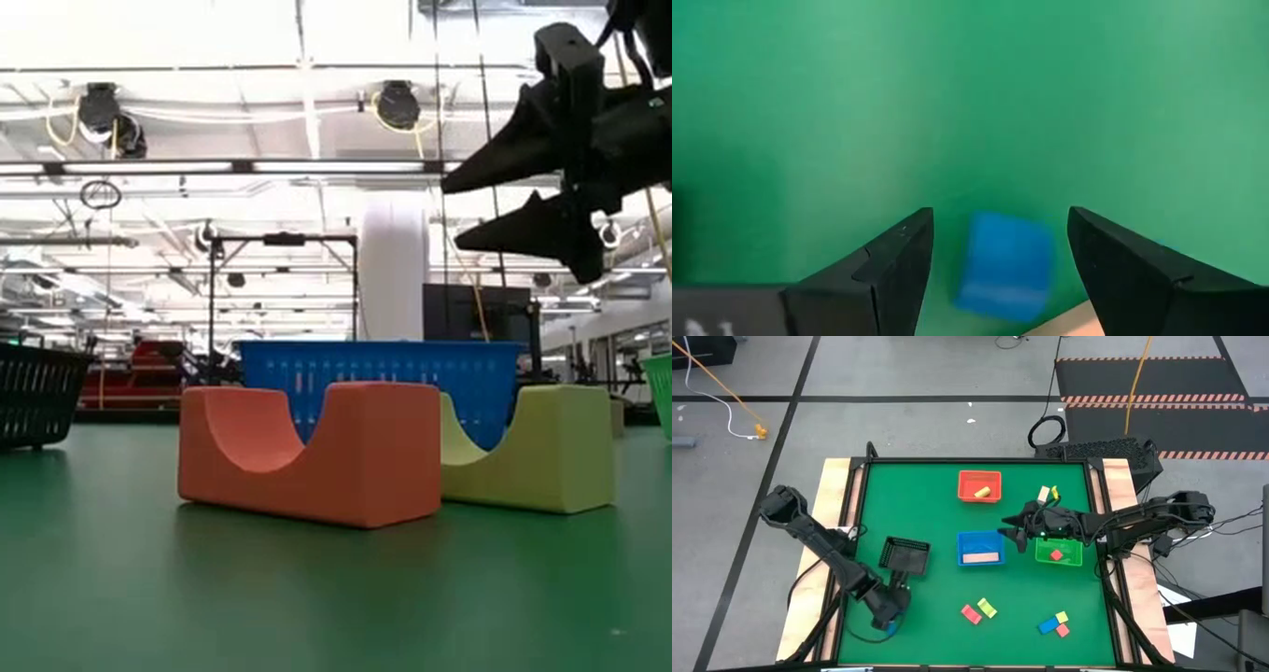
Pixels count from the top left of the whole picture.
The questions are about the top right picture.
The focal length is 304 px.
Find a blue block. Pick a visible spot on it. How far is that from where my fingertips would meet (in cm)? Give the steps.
Where the fingertips would meet: at (1001, 224), depth ≈ 11.0 cm
Blue block: at (1007, 266), depth ≈ 11.9 cm
Ahead = object depth - fingertip depth = 11.9 - 11.0 = 0.9 cm
Right of the fingertips ≈ 0.3 cm
Down from the fingertips ≈ 1.8 cm
Straight-line distance = √(ahead² + right² + down²) = √(0.9² + 0.3² + 1.8²) = 2.0 cm
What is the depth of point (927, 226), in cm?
9.2
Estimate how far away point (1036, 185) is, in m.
0.134
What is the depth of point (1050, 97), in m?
0.139
